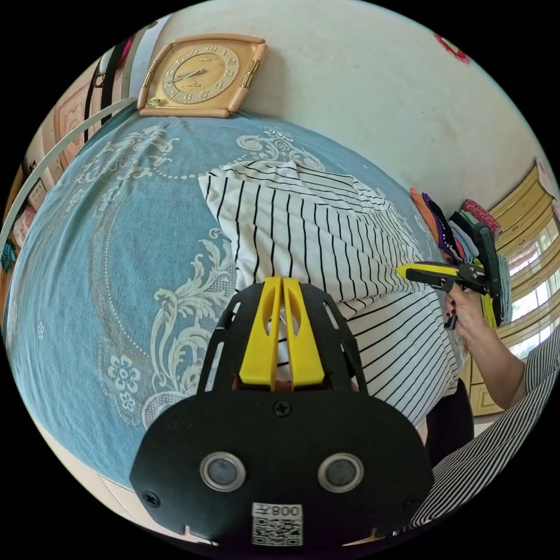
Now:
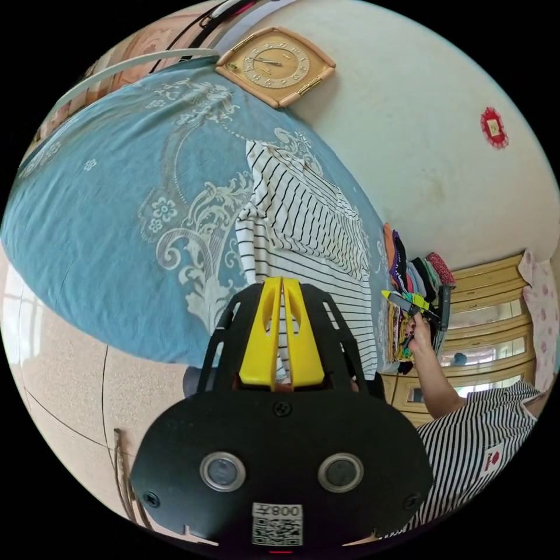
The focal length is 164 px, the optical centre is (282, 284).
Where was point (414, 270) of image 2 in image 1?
[459, 230]
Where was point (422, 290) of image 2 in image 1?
[474, 250]
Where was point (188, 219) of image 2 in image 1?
[157, 375]
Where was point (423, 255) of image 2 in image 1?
[458, 207]
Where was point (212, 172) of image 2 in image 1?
[159, 266]
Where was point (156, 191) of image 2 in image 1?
[102, 348]
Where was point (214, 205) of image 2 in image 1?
[182, 329]
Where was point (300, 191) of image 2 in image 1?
[310, 211]
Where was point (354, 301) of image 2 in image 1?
[426, 323]
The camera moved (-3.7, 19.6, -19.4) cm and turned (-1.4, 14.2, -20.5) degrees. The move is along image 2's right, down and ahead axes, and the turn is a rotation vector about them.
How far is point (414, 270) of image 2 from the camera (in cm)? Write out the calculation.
In image 1: (459, 230)
Lens distortion: too large to triangulate
Depth by eye ≈ 168.6 cm
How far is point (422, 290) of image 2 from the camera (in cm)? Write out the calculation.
In image 1: (474, 250)
Lens distortion: too large to triangulate
Depth by eye ≈ 159.2 cm
